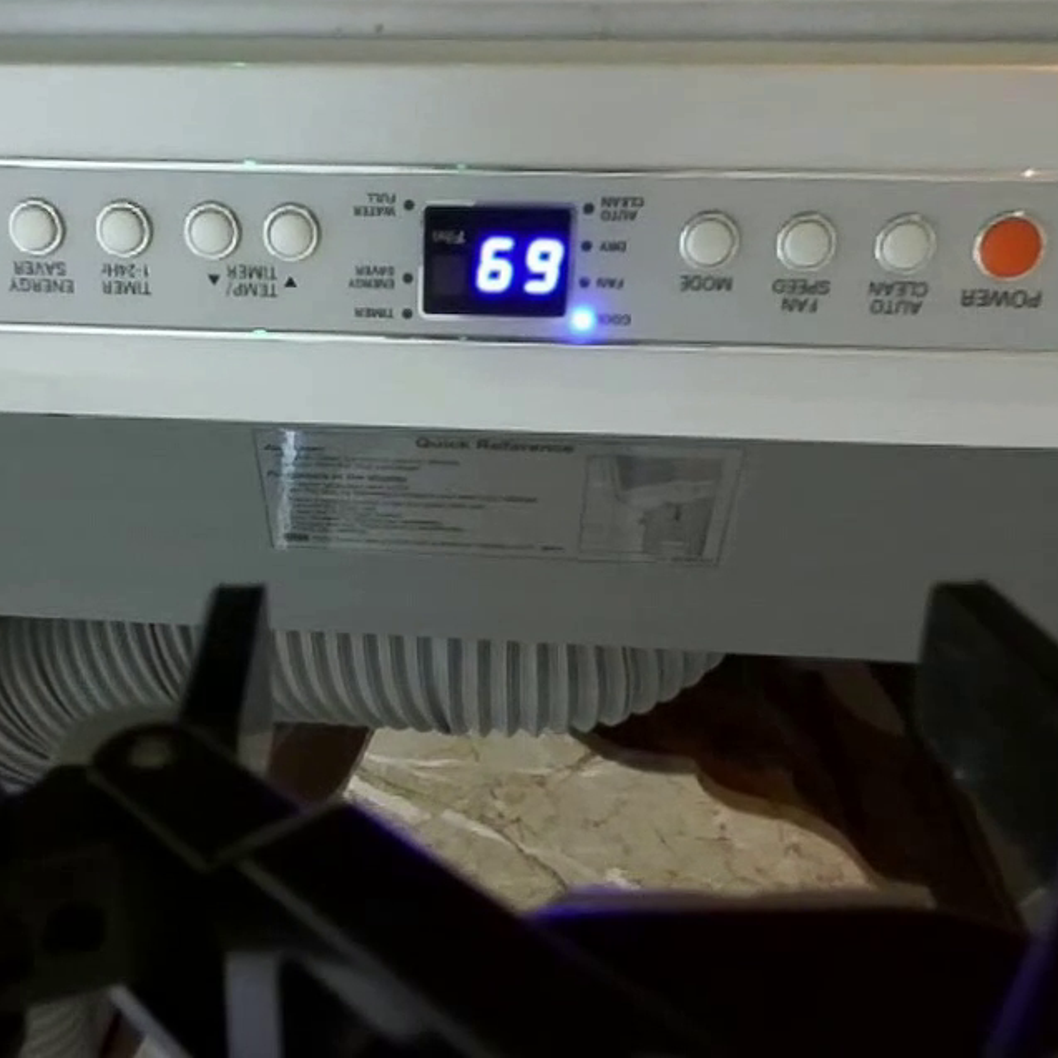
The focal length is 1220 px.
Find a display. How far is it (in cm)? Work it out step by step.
Position in the image: (494, 246)
Edge pixels: (423, 258), (571, 262)
Apparent span = sqrt((571 - 423)^2 + (262 - 258)^2) = 148 px
Physical span: about 4.1 cm
Depth = focal length * physical span / apparent span = 1220 * 4.1 / 148 = 33.8 cm
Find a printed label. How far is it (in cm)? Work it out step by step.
Position in the image: (369, 490)
Edge pixels: (262, 485), (732, 505)
Apparent span = sqrt((732 - 262)^2 + (505 - 485)^2) = 470 px
Physical span: about 15.3 cm
Depth = focal length * physical span / apparent span = 1220 * 15.3 / 470 = 39.7 cm
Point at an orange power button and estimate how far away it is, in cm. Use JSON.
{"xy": [1010, 241], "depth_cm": 32.2}
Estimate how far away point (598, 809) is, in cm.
77.6
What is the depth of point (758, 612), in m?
0.428
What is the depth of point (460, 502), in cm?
40.2
